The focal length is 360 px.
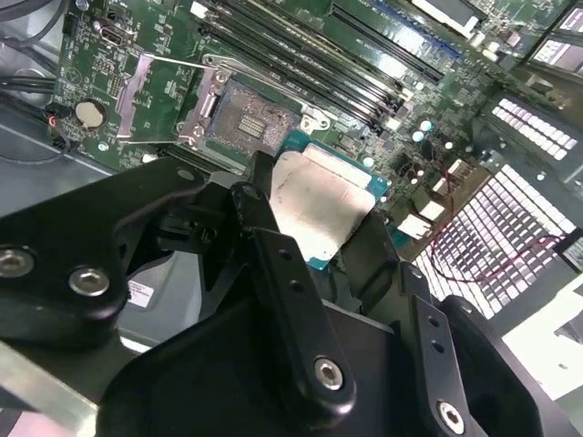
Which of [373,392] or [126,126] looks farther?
[126,126]

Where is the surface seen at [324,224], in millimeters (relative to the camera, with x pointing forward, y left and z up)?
(153, -15, -4)

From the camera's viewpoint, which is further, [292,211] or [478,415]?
[292,211]

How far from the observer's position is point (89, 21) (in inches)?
9.59

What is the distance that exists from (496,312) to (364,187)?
12.4 centimetres

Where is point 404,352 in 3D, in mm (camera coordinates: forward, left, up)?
(86, -28, -33)

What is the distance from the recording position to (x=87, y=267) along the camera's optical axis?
2.53 inches

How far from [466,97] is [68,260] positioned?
0.907 feet

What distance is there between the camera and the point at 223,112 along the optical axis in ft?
0.89

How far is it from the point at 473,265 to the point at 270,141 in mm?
169

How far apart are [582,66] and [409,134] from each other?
0.13 metres

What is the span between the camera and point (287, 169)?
140mm

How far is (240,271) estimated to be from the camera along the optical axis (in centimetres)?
9.3

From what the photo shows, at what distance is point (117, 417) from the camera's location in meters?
0.05

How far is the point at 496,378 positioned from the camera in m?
0.10

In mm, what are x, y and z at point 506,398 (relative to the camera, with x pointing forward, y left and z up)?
(91, -55, -47)

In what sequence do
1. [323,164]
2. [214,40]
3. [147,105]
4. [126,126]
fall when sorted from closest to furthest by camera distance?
[323,164] < [126,126] < [214,40] < [147,105]

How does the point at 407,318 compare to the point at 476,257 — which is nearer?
the point at 407,318

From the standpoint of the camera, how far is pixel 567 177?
175 mm

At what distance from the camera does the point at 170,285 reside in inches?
9.64

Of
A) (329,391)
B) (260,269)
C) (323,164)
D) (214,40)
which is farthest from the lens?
(214,40)

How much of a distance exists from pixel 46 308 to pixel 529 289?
0.668ft

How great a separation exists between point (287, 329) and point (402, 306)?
4.9cm
